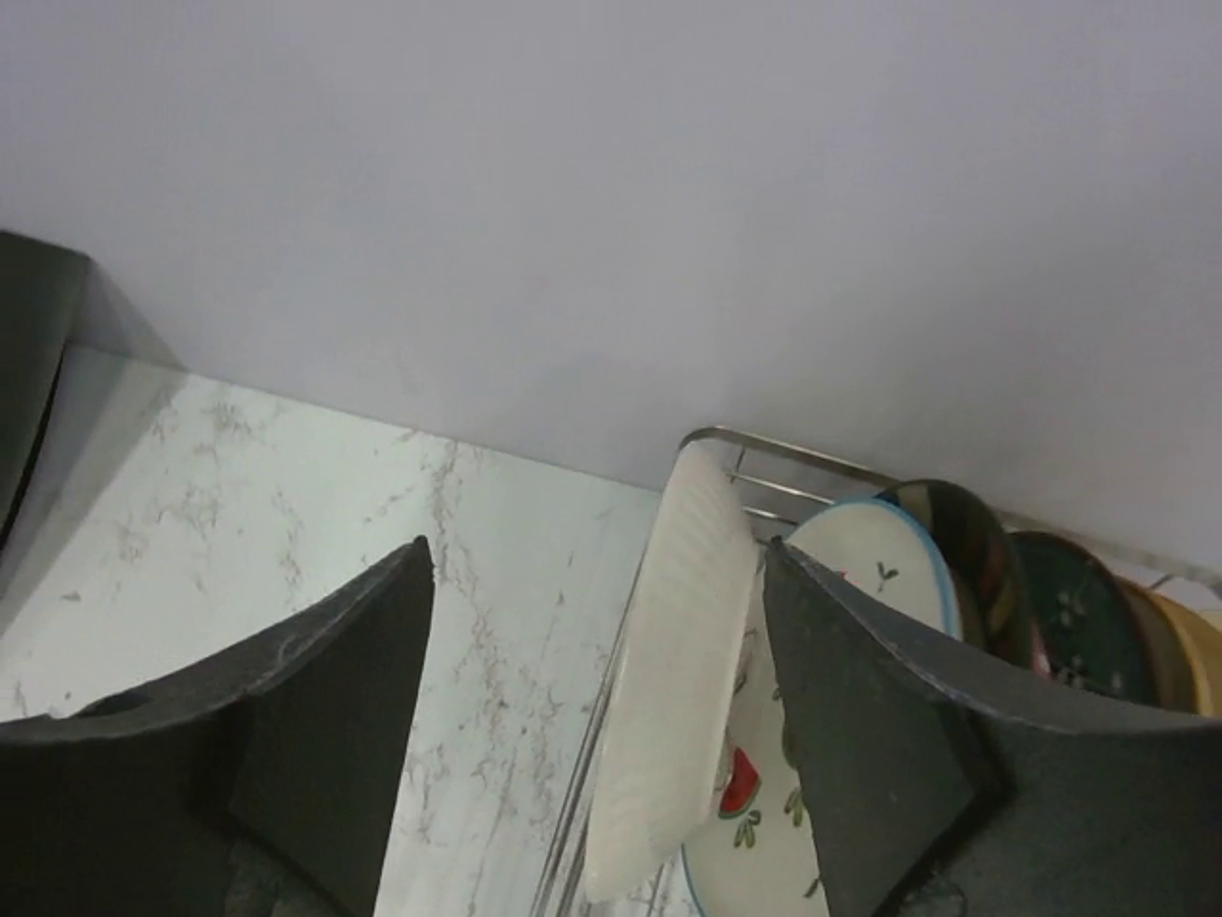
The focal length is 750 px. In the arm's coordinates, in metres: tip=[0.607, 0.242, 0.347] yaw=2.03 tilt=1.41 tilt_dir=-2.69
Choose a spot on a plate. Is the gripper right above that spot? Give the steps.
Plate: pixel (749, 860)
Where the gripper would land: (573, 786)
Offset right in the picture ~ 0.081 m
Offset up in the picture ~ -0.041 m
Picture right, in the arm's axes = (cos(yaw), sin(yaw)) = (cos(2.03), sin(2.03)) = (-0.443, 0.896)
Picture up, in the arm's axes = (-sin(yaw), cos(yaw)) = (-0.896, -0.443)
Move = offset right * picture right + offset up * picture up = 0.081 * (-0.443, 0.896) + (-0.041) * (-0.896, -0.443) = (0.001, 0.091) m
Target = tip + move = (0.607, 0.242) + (0.001, 0.091) = (0.608, 0.333) m
Length of the move = sqrt(0.001**2 + 0.091**2) = 0.091 m
Lined up (within 0.02 m)? 0.091 >= 0.02, so no
